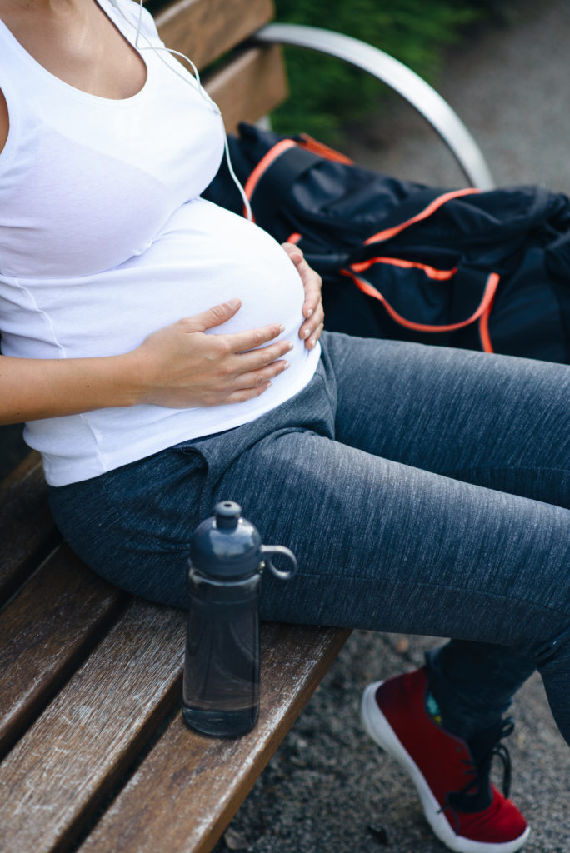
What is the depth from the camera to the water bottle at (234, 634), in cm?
170.3
